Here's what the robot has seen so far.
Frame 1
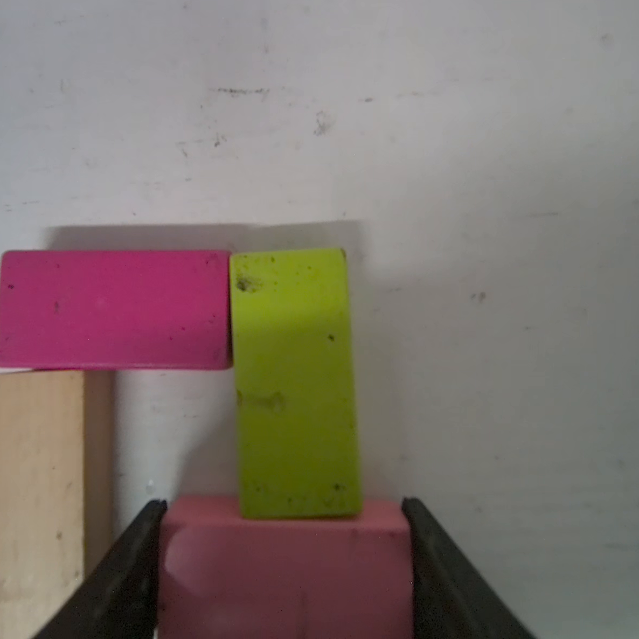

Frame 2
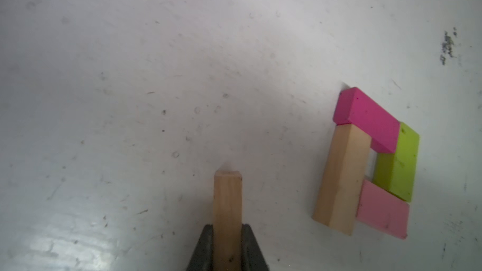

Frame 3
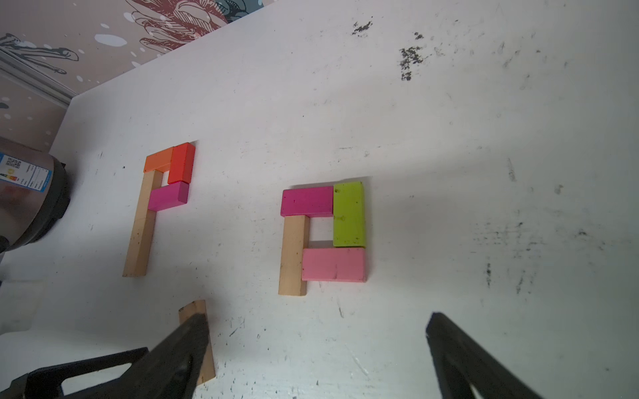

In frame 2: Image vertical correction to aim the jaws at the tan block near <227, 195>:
up
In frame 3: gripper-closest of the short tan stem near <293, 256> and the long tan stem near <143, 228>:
the short tan stem
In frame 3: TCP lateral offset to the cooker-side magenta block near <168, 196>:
left by 8.5 inches
